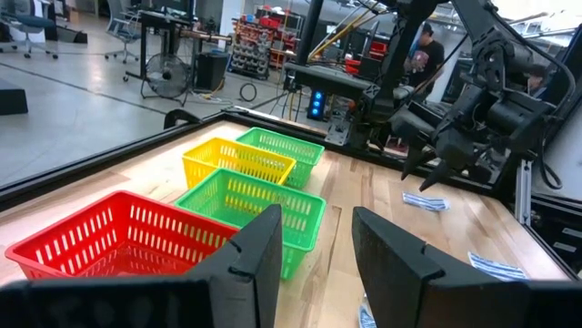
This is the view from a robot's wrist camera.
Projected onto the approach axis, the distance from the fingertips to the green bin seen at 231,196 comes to 0.29 m.
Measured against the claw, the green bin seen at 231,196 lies left.
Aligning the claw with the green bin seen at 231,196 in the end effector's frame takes 0.10 m left and 0.13 m down.
